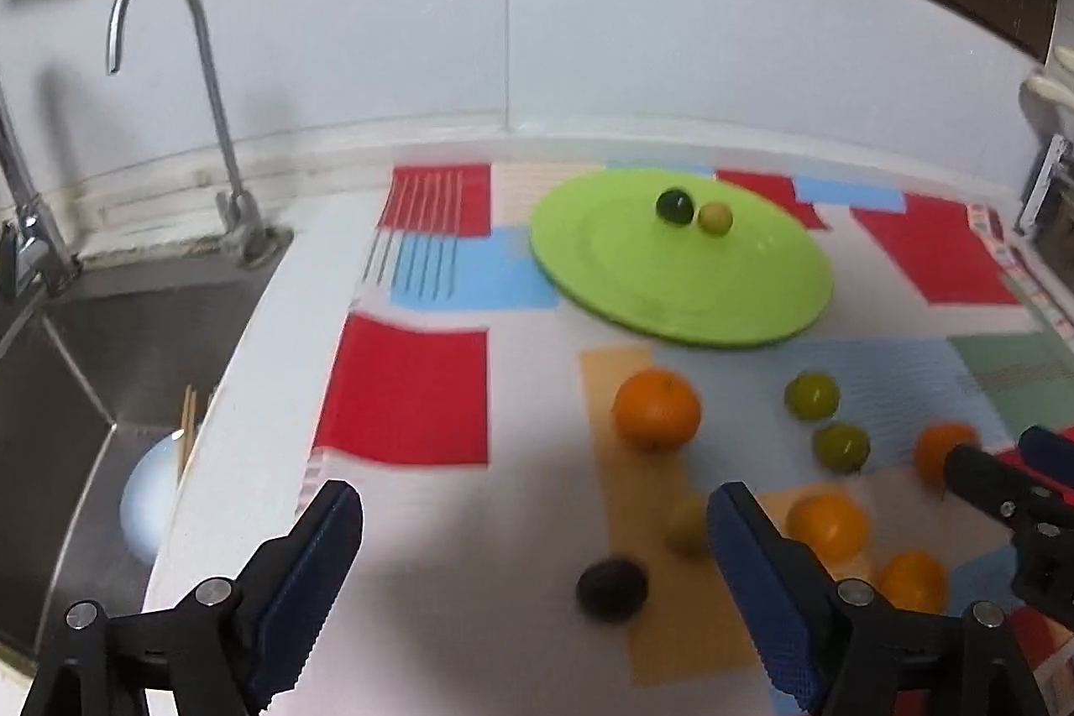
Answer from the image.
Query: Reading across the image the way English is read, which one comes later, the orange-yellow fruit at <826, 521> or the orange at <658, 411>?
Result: the orange-yellow fruit
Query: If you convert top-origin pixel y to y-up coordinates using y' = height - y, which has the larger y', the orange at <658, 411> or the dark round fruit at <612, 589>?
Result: the orange
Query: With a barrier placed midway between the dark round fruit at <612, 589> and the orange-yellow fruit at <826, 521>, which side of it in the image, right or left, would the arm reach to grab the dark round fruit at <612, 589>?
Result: left
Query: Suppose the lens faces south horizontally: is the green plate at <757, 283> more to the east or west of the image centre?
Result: west
